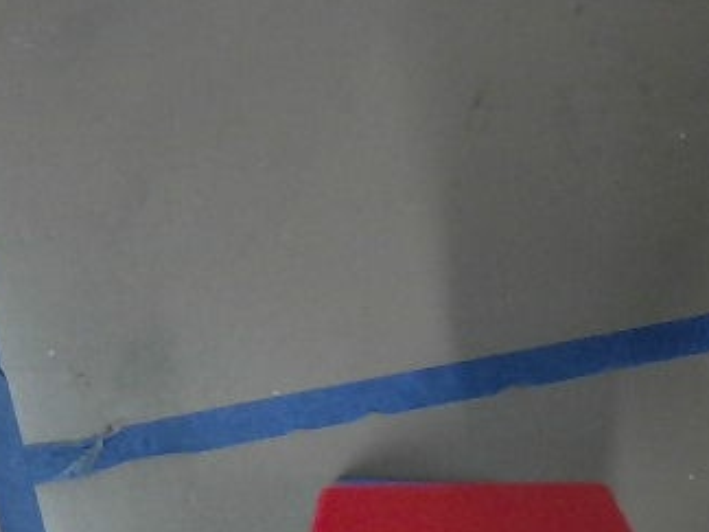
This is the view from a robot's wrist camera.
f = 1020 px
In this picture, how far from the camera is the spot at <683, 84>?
approx. 9.6 inches
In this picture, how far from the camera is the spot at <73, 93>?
approx. 9.1 inches
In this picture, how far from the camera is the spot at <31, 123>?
approx. 9.1 inches
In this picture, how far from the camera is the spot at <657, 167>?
approx. 9.7 inches
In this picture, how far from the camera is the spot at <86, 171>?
approx. 9.2 inches
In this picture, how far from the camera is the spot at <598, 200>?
approx. 9.7 inches
